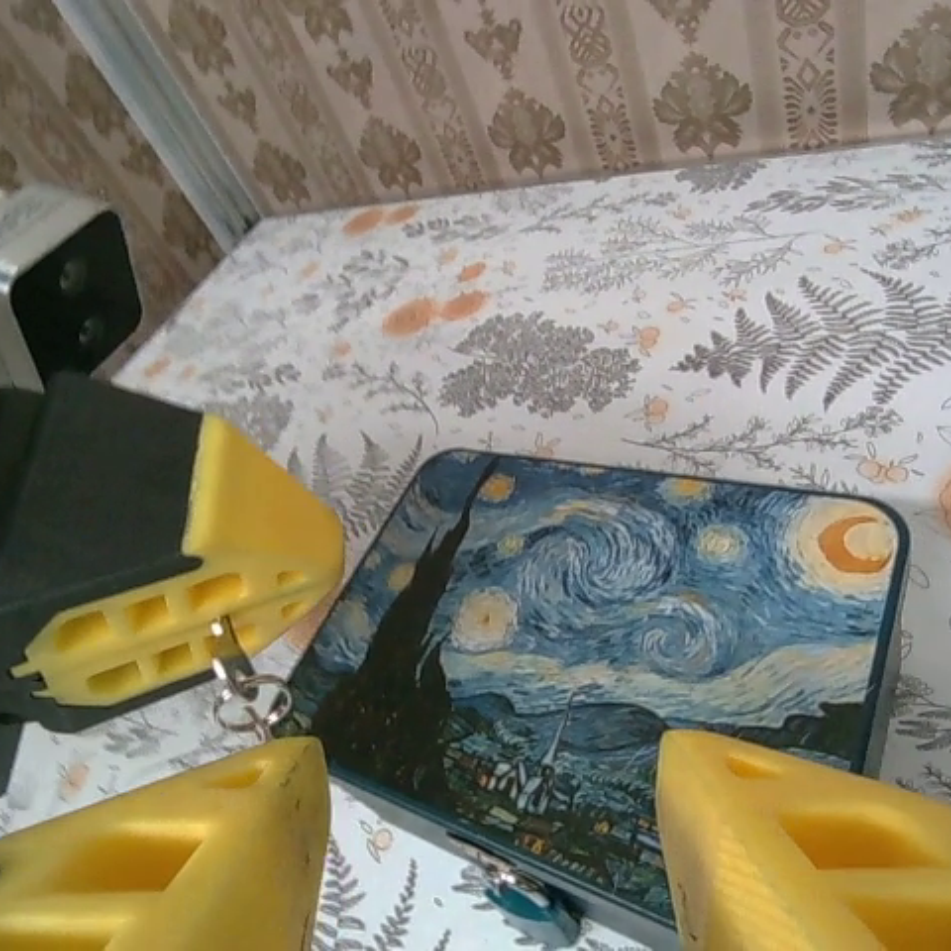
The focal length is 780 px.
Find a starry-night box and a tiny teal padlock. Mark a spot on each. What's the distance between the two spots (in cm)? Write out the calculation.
Starry-night box: pixel (636, 633), depth ≈ 22.4 cm
Tiny teal padlock: pixel (537, 906), depth ≈ 22.5 cm
Gap across the image ≈ 8.6 cm
Depth gap = 22.5 - 22.4 = 0.1 cm
Total distance = √(gap across the image² + depth gap²) = √(8.6² + 0.1²) = 8.6 cm
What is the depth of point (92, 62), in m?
0.692
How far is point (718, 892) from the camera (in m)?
0.072
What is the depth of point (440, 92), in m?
0.619
